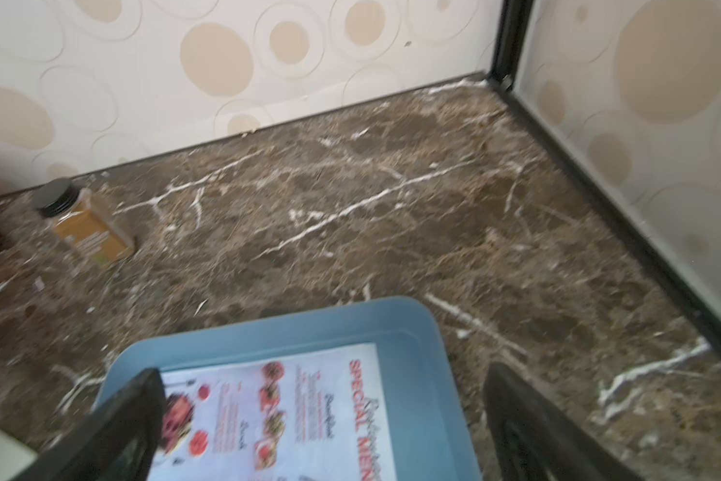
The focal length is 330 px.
1. To swap the places of the menus at x=293, y=417 and the small spice jar at x=86, y=226, which way in the image must the menus at x=293, y=417 move, right or left?
Left
2. From the camera's view, which side of the small spice jar at x=86, y=226 faces away from the menus at x=293, y=417, left or right, so a sideways reach there won't hit the menus at x=293, y=417?
Left
3. Sorting by position in the frame with the lowest in the image listed first, which of the small spice jar at x=86, y=226 or the menus at x=293, y=417 comes first?
The menus
